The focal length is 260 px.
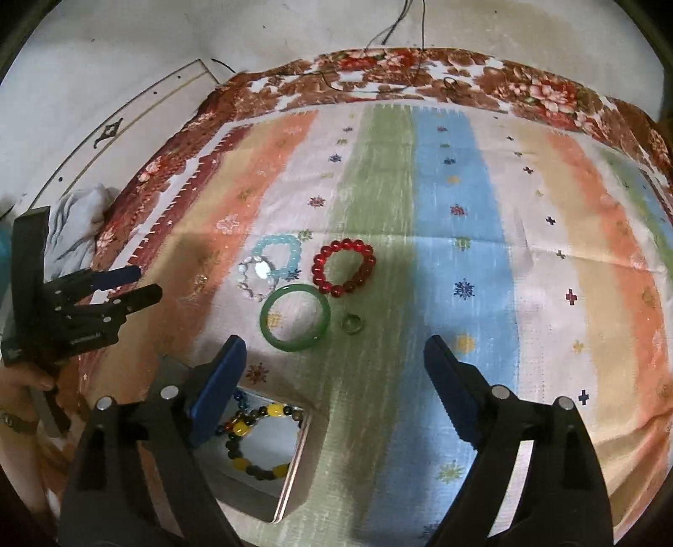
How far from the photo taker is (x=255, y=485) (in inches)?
6.48

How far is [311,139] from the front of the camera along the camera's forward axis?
0.461m

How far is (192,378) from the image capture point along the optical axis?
7.6cm

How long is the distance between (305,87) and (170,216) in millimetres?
560

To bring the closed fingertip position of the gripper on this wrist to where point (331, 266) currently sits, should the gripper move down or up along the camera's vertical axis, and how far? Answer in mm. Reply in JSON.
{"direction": "up", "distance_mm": 42}

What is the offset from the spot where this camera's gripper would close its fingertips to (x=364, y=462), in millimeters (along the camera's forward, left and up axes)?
(40, -22, -120)

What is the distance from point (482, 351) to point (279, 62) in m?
1.191

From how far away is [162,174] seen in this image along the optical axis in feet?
1.768

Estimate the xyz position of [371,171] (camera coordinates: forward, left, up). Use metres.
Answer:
(0.370, -0.053, 0.153)

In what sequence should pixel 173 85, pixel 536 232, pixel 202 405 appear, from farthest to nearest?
pixel 173 85 > pixel 536 232 > pixel 202 405

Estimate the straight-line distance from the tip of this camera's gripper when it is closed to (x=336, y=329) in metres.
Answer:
0.119

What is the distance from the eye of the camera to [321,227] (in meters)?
0.325

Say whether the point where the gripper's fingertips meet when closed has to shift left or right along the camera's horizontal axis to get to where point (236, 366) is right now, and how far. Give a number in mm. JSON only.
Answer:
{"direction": "left", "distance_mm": 43}

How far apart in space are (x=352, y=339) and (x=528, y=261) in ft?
0.720

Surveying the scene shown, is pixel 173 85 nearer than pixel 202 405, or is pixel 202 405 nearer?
pixel 202 405

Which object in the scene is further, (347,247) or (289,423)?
(347,247)

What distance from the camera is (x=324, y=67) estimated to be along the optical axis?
0.703 m

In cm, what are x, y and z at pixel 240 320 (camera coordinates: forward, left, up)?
(26.8, 10.6, -5.3)

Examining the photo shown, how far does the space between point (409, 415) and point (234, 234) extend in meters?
0.315

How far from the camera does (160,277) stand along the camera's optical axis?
333 mm

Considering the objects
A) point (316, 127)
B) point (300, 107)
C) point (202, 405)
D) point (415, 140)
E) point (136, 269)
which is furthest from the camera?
point (300, 107)

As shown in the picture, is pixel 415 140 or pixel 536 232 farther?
pixel 415 140

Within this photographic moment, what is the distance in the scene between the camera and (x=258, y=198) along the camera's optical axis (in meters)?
0.382

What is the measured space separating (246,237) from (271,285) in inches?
3.89

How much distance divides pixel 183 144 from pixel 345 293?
0.720 meters

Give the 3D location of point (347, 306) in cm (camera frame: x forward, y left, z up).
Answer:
(25.7, -1.1, -3.4)

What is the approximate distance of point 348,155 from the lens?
405 mm
